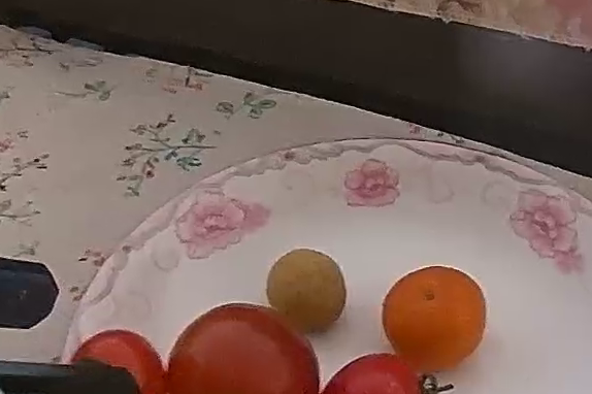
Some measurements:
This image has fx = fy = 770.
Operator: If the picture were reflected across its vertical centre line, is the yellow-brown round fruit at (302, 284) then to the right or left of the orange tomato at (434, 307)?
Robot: Right
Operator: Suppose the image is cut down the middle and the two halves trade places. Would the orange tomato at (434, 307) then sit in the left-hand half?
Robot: Yes
